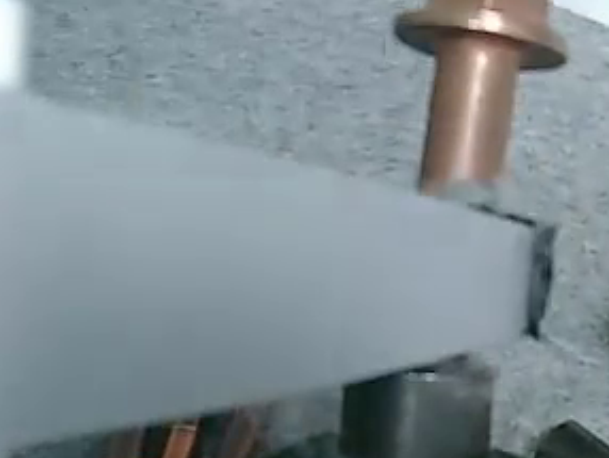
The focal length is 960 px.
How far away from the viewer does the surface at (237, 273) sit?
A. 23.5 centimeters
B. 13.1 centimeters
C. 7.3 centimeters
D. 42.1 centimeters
C
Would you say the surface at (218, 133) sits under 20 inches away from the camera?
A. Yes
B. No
A
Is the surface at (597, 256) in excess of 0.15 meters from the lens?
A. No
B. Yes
B
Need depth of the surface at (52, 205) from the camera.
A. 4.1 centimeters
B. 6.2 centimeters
B
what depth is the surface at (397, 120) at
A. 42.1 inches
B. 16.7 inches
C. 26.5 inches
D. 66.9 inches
B
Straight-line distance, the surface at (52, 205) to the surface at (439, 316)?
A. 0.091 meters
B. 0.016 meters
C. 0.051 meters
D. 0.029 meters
C
